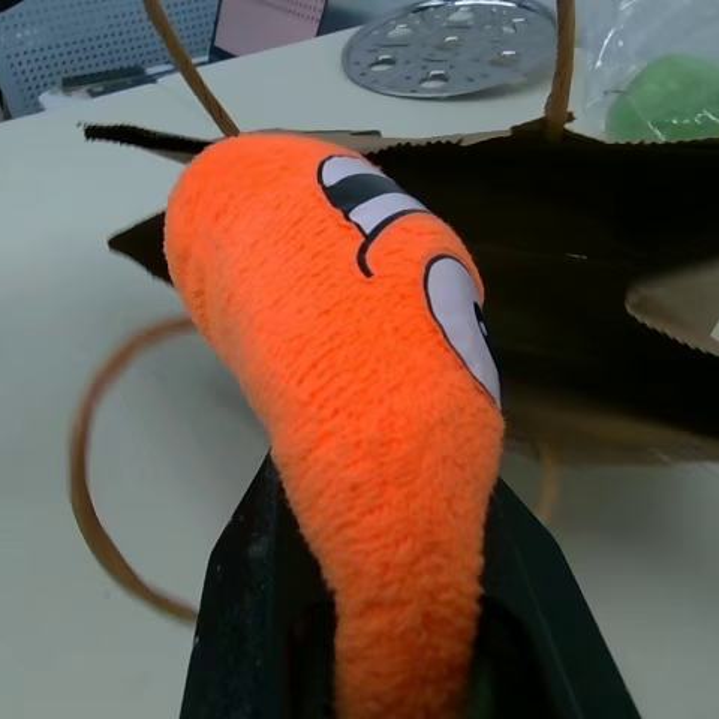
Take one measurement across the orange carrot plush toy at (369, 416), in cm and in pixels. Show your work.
Actual span ≈ 2.7 cm
Edge pixels: (273, 454), (495, 369)
Span in pixels = √((495 - 273)² + (454 - 369)²) = 238 px
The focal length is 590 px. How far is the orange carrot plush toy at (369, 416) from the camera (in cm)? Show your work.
Distance = focal length × actual span / span in pixels = 590 × 2.7 / 238 = 6.7 cm
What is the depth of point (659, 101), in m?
0.359
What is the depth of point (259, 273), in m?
0.077
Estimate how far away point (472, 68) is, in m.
0.512
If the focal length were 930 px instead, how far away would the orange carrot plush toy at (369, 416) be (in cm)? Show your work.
Distance = focal length × actual span / span in pixels = 930 × 2.7 / 238 = 10.6 cm
